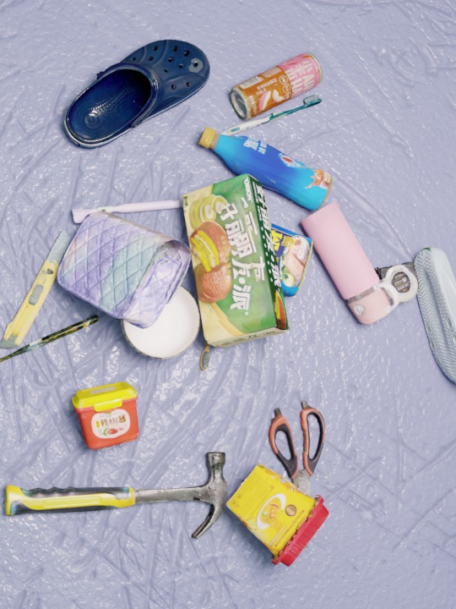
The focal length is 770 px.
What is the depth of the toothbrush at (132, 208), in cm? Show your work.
Edge pixels: (72, 217), (180, 203)
Real size across the view ≈ 16.9 cm
Size in the image = √((180 − 72)² + (217 − 203)²) = 109 px
Distance from the camera = focal length × real size / size in the image = 770 × 16.9 / 109 = 119.4 cm
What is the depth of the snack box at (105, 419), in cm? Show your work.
Edge pixels: (74, 409), (137, 395)
Real size across the view ≈ 9.3 cm
Size in the image = √((137 − 74)² + (409 − 395)²) = 65 px
Distance from the camera = focal length × real size / size in the image = 770 × 9.3 / 65 = 110.2 cm
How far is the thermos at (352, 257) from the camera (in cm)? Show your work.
Edge pixels: (313, 212), (384, 317)
Real size across the view ≈ 20.2 cm
Size in the image = √((384 − 313)² + (317 − 212)²) = 127 px
Distance from the camera = focal length × real size / size in the image = 770 × 20.2 / 127 = 122.5 cm
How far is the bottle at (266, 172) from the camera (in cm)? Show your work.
Edge pixels: (201, 133), (327, 196)
Real size across the view ≈ 22.2 cm
Size in the image = √((327 − 201)² + (196 − 133)²) = 141 px
Distance from the camera = focal length × real size / size in the image = 770 × 22.2 / 141 = 121.2 cm
